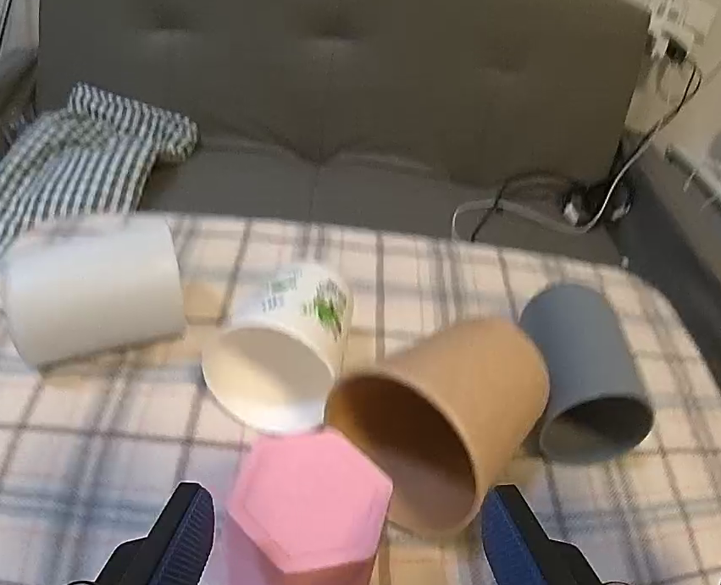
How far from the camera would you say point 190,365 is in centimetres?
29.6

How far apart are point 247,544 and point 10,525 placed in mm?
157

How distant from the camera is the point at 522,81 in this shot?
87.5 centimetres

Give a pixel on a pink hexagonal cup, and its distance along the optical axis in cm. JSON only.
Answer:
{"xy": [302, 543], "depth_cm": 13.6}

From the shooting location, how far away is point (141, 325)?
0.27m

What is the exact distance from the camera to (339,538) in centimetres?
14.0

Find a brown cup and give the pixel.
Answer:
[442, 425]

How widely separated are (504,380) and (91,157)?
2.368 feet

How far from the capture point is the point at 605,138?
3.036 ft

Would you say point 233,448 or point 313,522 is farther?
point 233,448

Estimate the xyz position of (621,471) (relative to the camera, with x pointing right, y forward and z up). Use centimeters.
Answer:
(16.8, 28.9, -10.9)

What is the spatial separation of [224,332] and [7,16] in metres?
1.08

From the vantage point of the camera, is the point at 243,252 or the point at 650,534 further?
the point at 243,252

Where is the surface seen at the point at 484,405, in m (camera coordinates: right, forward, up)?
(0.052, 0.210, -0.046)

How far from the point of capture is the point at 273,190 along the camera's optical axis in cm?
83.3

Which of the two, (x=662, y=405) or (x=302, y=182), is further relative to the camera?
(x=302, y=182)

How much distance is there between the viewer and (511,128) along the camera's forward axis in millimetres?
922

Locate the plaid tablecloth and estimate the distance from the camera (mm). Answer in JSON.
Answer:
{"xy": [44, 459], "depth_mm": 229}

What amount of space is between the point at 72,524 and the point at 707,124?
1.39 meters

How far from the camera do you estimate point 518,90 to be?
884mm
